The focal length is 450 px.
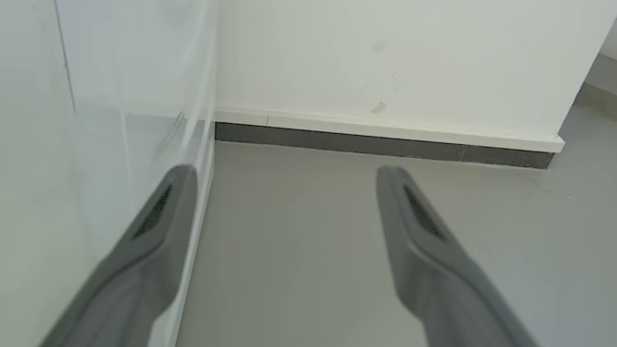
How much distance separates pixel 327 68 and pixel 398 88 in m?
0.141

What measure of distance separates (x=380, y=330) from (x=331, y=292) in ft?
0.274

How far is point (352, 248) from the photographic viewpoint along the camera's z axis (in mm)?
724

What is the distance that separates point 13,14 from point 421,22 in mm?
729

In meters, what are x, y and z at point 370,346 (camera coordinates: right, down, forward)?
(0.079, 0.222, 0.595)

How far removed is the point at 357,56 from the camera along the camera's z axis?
2.699 ft

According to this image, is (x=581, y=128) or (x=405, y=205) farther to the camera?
(x=581, y=128)

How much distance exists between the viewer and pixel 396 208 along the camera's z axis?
9.8 centimetres

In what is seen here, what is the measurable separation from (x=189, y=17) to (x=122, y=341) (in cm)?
42.0

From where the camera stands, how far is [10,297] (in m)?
0.257

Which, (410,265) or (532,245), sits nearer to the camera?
(410,265)

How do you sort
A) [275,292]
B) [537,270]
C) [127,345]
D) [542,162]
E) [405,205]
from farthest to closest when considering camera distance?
1. [542,162]
2. [537,270]
3. [275,292]
4. [405,205]
5. [127,345]

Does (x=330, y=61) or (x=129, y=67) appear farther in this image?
(x=330, y=61)

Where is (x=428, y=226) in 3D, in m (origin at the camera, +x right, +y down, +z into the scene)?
(0.024, 0.011, 0.093)

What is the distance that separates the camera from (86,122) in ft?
0.651

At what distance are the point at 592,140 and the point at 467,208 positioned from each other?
467 millimetres

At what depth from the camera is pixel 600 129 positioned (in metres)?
1.125

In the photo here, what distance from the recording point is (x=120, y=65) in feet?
0.783

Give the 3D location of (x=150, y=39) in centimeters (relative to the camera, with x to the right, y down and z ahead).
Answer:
(-10.8, -9.2, 29.9)

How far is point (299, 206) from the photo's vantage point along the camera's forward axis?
789 millimetres

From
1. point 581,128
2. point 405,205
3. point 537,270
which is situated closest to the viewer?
point 405,205

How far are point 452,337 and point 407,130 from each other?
841 millimetres

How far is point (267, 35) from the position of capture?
31.60 inches
